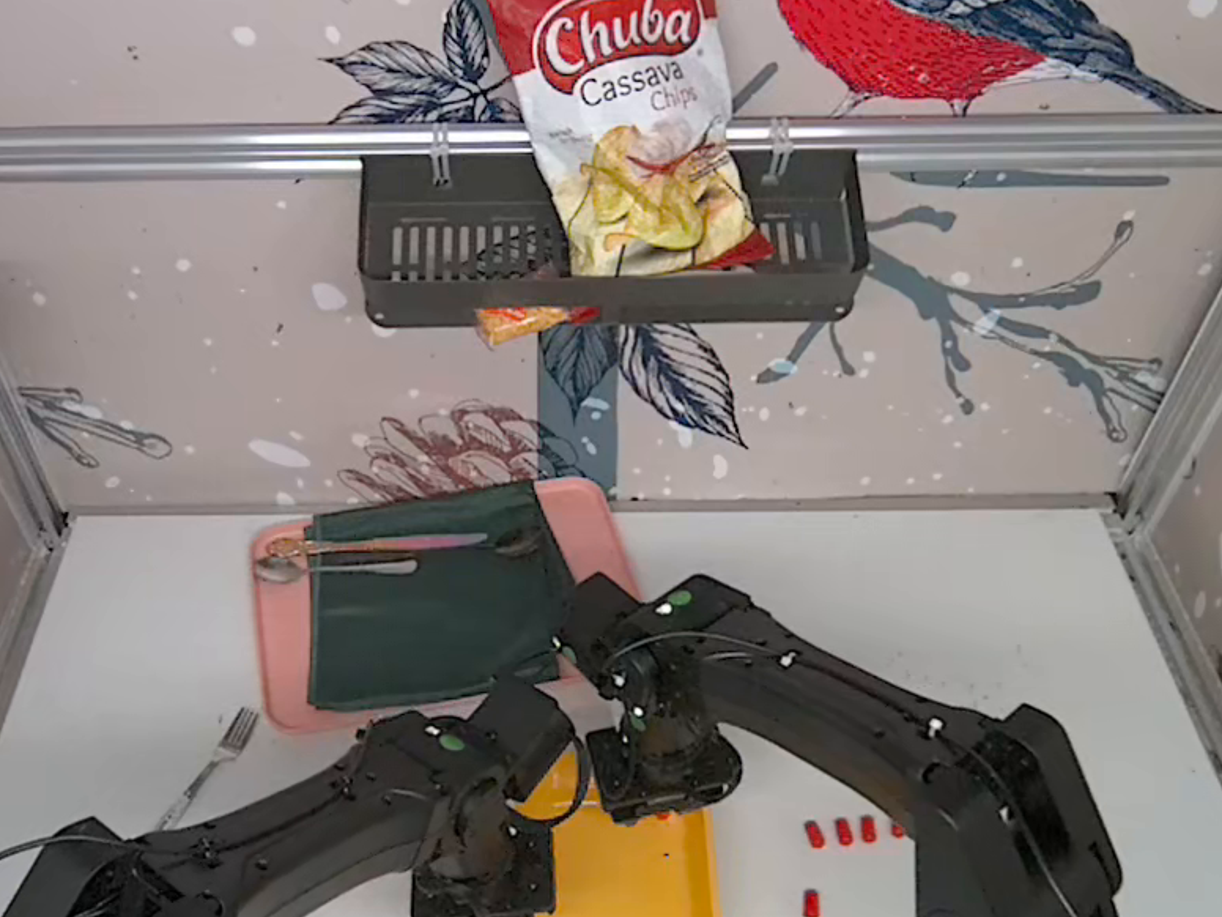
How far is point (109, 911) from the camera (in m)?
0.51
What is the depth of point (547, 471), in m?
1.26
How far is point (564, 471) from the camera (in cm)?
125.0
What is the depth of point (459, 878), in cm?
75.1
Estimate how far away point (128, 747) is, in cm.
104.3
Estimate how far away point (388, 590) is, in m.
1.16
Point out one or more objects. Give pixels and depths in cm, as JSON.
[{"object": "small silver spoon", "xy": [274, 566], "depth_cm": 116.6}, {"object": "fork with white handle", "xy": [235, 738], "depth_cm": 105.2}, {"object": "long gold colourful spoon", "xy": [285, 541], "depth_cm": 120.7}, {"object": "dark green cloth napkin", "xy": [367, 631], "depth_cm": 112.2}]
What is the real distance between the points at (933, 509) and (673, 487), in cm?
28.7
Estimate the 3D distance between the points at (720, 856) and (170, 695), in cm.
52.9
